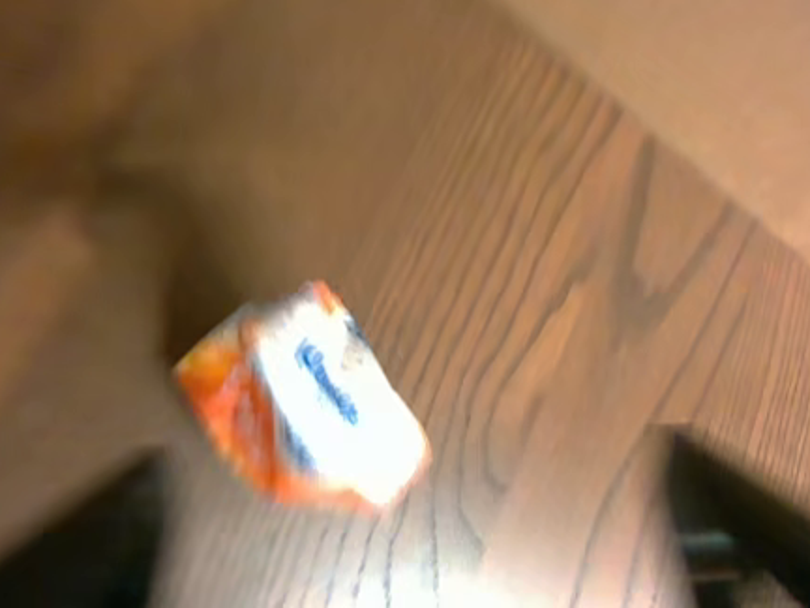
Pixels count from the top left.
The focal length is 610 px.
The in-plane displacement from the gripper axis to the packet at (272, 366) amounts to 3.5 cm to the left and 2.5 cm down.
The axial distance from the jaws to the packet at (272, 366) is 7.1 cm.
